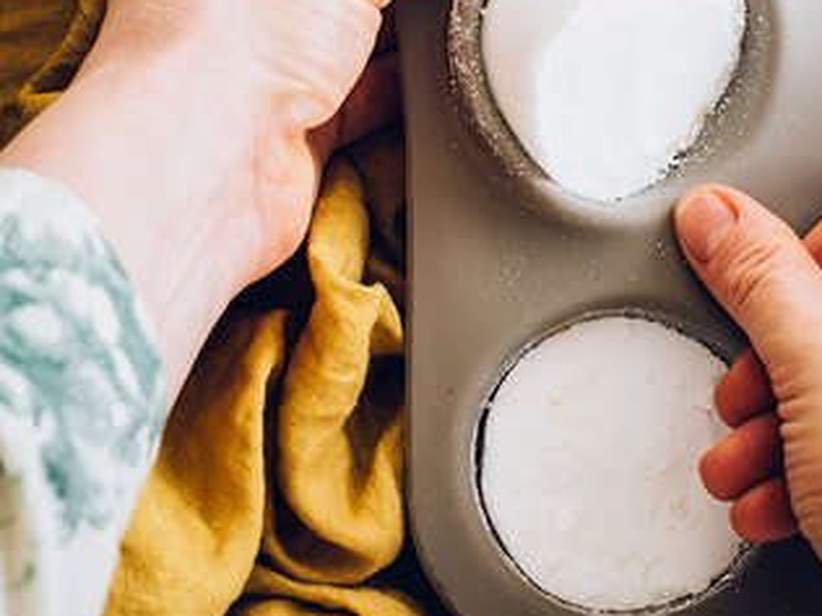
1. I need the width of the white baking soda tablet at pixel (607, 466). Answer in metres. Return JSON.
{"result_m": 0.066}
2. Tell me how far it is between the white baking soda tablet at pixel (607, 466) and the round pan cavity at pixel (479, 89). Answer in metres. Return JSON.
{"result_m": 0.090}
